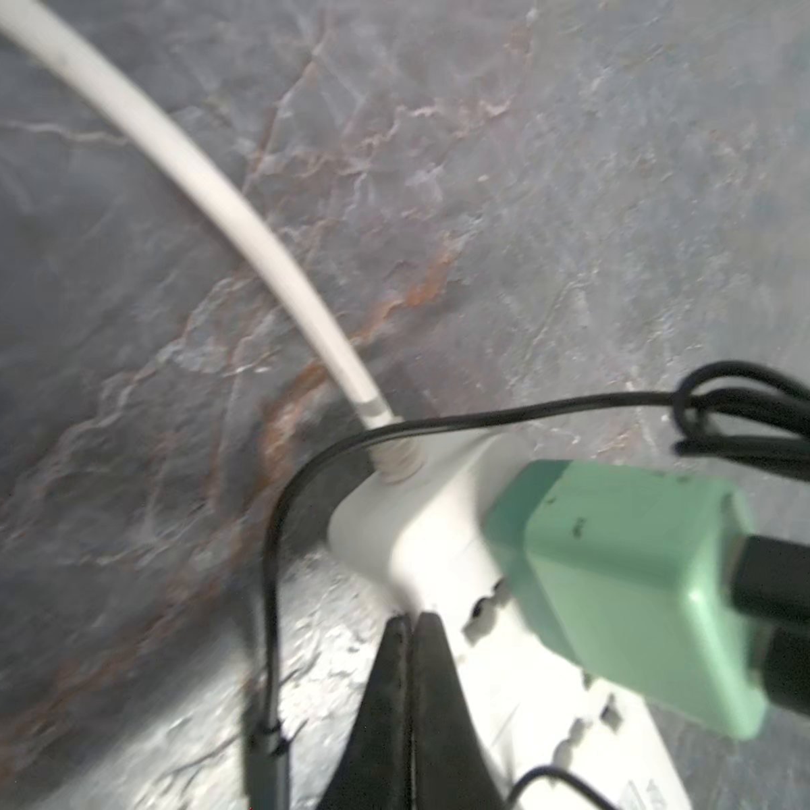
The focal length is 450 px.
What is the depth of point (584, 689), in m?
0.12
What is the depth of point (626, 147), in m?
0.19
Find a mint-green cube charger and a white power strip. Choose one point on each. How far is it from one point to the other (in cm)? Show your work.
Mint-green cube charger: at (613, 544), depth ≈ 7.9 cm
White power strip: at (406, 530), depth ≈ 9.6 cm
Gap across the image ≈ 3.6 cm
Depth gap = 9.6 − 7.9 = 1.7 cm
Distance = √(gap across the image² + depth gap²) = √(3.6² + 1.7²) = 4.0 cm
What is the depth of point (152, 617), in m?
0.10
